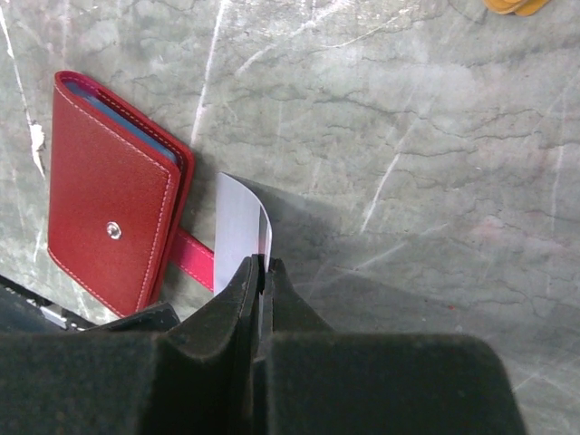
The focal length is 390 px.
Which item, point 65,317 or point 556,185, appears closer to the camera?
point 556,185

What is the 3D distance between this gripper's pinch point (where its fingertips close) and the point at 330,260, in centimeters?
2.5

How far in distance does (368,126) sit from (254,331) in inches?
2.93

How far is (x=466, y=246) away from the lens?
0.410ft

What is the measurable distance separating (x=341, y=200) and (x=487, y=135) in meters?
0.050

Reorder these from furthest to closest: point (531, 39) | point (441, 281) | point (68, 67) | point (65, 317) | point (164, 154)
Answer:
point (65, 317)
point (68, 67)
point (164, 154)
point (441, 281)
point (531, 39)

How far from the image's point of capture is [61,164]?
18.2 centimetres

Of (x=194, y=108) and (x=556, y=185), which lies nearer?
(x=556, y=185)

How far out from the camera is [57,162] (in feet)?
0.603

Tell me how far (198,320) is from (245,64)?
0.091 metres

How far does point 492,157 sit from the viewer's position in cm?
11.2

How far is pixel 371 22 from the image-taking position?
0.370 ft

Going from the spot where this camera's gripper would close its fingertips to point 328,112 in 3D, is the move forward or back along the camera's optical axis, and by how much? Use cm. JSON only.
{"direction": "back", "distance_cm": 2.0}

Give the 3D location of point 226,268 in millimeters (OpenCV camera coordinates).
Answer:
(-29, 23, 175)

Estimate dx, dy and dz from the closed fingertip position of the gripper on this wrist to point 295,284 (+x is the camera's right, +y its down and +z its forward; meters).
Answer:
(0.012, 0.010, 0.015)

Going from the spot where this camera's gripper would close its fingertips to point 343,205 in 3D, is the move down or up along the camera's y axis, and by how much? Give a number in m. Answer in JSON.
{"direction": "up", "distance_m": 0.022}

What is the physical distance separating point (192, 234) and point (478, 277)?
12.0cm

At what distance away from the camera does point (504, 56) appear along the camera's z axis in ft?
0.333

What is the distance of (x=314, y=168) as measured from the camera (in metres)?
0.139

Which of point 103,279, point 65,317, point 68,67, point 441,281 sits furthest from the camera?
point 65,317

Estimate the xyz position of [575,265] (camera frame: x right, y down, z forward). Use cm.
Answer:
(8.1, 1.4, 11.3)

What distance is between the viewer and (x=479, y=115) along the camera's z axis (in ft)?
0.359

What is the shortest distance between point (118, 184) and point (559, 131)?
0.157m

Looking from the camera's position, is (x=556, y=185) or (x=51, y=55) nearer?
(x=556, y=185)

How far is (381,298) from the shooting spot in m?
0.147

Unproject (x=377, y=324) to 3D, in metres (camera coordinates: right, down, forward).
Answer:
(0.034, 0.041, 0.153)

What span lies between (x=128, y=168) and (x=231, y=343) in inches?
4.41
